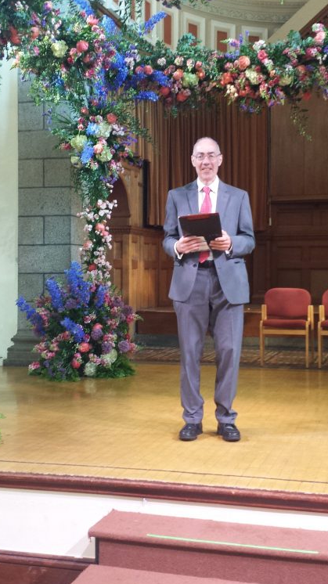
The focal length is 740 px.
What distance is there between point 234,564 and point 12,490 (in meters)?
1.10

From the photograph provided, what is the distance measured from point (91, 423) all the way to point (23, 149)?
337 centimetres

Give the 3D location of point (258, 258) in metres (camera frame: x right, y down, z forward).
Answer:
(1.34, -0.47, 10.41)

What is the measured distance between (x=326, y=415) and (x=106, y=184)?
2661mm

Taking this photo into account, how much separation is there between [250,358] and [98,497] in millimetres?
4910

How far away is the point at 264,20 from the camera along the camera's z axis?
10.7m

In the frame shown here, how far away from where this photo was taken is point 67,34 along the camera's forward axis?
5.28 m

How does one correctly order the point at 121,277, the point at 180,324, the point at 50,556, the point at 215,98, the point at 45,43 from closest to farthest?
the point at 50,556 → the point at 180,324 → the point at 45,43 → the point at 215,98 → the point at 121,277

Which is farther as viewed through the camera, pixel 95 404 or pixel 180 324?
pixel 95 404

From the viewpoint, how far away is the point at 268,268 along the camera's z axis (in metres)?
10.4

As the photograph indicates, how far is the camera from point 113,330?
6.43 metres

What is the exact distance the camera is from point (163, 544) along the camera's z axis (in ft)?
9.44

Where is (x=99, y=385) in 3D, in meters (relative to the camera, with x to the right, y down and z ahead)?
(-0.52, 0.75, 6.05)

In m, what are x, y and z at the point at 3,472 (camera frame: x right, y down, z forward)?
(-0.72, 0.81, 3.42)

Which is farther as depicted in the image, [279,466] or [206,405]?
[206,405]

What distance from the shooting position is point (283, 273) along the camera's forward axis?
10.4 m

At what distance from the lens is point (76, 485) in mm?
3298

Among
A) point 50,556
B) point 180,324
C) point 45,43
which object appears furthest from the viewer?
point 45,43

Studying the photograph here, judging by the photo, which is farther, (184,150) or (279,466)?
(184,150)

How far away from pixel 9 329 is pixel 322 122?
5387 millimetres

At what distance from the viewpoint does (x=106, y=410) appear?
500cm

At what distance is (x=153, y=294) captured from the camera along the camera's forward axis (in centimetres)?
997

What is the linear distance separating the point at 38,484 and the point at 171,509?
0.61m
